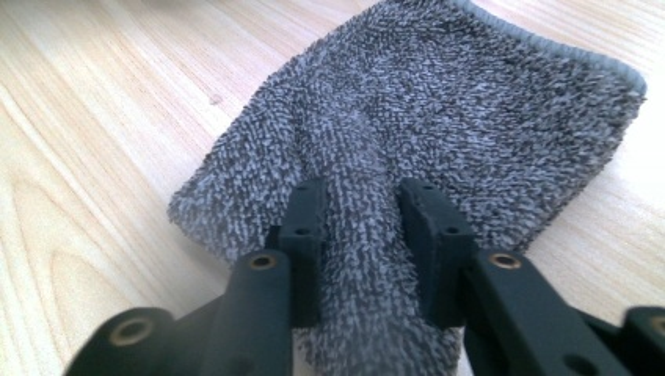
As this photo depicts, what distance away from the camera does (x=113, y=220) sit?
0.125 meters

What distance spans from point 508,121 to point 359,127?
54mm

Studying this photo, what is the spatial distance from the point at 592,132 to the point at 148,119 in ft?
0.551

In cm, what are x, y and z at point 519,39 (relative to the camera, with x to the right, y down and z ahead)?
(8.2, -6.5, 14.8)

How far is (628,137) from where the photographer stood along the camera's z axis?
0.434ft

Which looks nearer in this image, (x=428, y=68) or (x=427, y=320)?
(x=427, y=320)

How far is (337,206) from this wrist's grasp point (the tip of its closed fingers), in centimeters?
1.6

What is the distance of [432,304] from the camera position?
7.5 centimetres

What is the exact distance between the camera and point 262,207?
9.9 cm

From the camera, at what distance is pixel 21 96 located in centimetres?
15.8

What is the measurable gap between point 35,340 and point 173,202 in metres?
0.062

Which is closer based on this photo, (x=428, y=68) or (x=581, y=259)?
(x=581, y=259)

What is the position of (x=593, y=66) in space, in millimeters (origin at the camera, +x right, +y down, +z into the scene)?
(96, -44, 124)

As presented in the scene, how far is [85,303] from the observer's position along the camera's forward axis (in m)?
0.112

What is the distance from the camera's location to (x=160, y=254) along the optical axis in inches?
4.65

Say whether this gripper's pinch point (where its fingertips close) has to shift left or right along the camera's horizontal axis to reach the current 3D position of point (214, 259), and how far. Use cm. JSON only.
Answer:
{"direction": "left", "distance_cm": 4.5}

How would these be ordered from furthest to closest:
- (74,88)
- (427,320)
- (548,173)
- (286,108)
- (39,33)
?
1. (39,33)
2. (74,88)
3. (286,108)
4. (548,173)
5. (427,320)

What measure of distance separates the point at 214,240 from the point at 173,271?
0.103ft

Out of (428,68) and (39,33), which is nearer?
(428,68)

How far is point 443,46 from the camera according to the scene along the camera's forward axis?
154mm

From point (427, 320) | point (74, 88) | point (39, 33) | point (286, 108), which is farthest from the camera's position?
point (39, 33)

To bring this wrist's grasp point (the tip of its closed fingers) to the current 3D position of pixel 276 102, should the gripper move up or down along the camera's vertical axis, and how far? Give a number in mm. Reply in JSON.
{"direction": "up", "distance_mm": 39}

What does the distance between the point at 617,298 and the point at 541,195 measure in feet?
0.139

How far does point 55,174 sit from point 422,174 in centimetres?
14.3

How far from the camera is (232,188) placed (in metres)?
0.103

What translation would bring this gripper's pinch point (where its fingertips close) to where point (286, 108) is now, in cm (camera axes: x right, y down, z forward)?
(-2.6, -3.6, 1.6)

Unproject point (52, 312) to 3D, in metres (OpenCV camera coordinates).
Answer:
(-0.091, 0.041, 0.111)
